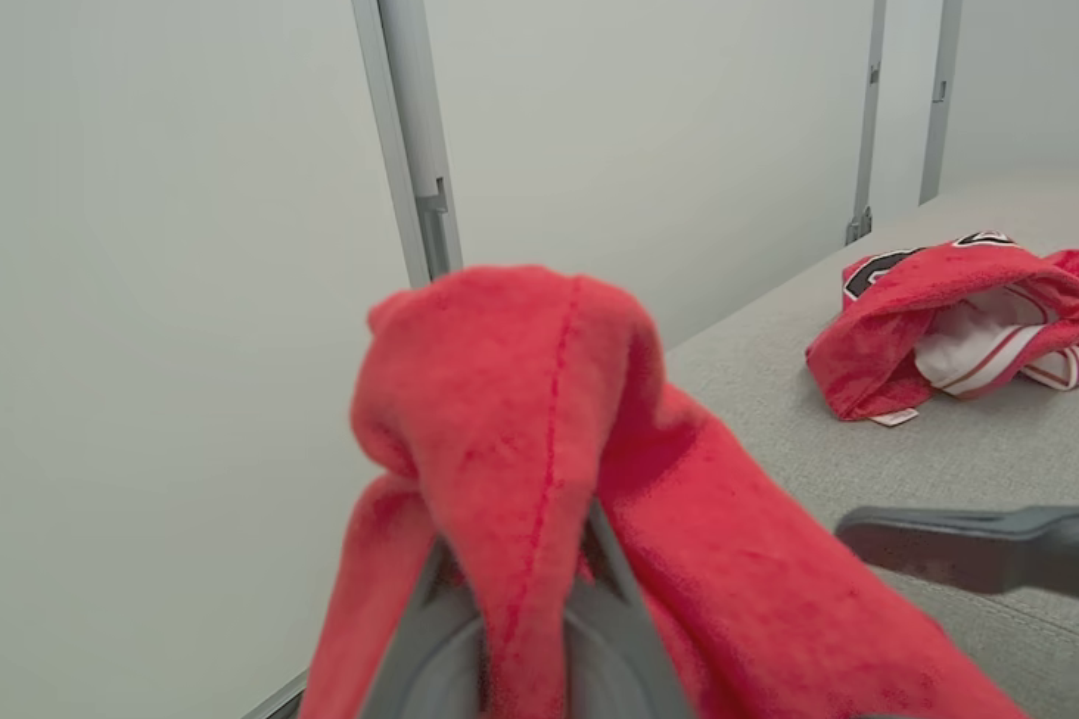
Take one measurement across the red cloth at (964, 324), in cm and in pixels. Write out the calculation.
True span ≈ 9.8 cm
Edges: (953, 241), (975, 395)
Apparent span = √((975 − 953)² + (395 − 241)²) = 156 px
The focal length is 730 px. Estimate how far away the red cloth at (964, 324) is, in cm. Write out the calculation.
Depth = focal length × true span / apparent span = 730 × 9.8 / 156 = 45.9 cm
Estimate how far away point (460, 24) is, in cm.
68.0
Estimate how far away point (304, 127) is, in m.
0.59
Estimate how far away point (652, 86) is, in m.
0.90
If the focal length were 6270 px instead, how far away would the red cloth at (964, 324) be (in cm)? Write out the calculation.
Depth = focal length × true span / apparent span = 6270 × 9.8 / 156 = 393.9 cm
